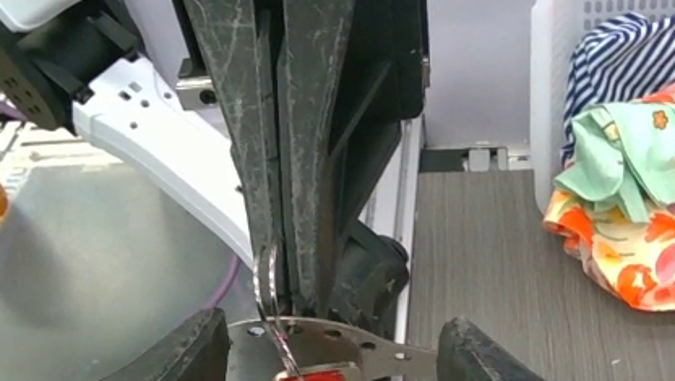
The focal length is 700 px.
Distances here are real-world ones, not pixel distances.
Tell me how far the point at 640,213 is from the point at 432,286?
7.28 inches

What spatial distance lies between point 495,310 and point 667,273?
14.0 centimetres

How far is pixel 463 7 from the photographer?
2.257 ft

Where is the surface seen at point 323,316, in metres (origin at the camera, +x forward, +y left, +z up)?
(0.161, 0.003, -0.029)

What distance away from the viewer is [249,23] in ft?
0.535

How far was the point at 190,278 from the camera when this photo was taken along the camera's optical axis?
686mm

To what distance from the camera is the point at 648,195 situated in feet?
1.952

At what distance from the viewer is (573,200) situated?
0.589m

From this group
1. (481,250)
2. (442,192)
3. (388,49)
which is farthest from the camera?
(442,192)

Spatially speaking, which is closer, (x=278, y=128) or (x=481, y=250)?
(x=278, y=128)

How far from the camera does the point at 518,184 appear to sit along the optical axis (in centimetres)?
69.5

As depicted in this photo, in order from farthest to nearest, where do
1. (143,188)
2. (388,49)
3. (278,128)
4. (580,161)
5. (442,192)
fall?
(143,188), (442,192), (580,161), (388,49), (278,128)

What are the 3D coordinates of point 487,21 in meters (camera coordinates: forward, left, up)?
(0.696, -0.147, 0.163)

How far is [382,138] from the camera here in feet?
0.675

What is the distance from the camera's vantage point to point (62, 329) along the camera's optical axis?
2.193 ft

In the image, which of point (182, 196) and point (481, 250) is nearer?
point (182, 196)

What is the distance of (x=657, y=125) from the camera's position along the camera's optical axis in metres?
0.597

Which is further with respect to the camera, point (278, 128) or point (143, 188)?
point (143, 188)

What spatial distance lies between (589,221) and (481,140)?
237mm

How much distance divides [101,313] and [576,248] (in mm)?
448

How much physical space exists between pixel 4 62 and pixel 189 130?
0.126m

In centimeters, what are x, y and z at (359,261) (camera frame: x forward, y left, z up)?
(48.5, -1.5, -5.0)

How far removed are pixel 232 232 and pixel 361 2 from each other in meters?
0.323
